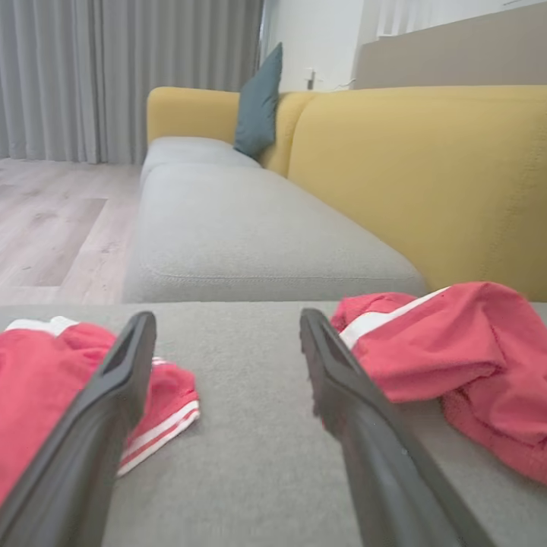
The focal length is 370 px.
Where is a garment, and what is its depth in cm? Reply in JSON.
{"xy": [459, 346], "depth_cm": 25.7}
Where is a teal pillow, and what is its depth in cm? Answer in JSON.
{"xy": [260, 90], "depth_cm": 177.0}
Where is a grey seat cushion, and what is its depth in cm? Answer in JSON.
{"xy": [243, 240], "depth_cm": 69.8}
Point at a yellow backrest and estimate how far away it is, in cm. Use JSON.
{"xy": [493, 175], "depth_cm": 61.0}
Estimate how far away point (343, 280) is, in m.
0.653
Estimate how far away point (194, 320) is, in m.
0.407
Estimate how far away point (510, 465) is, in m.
0.243
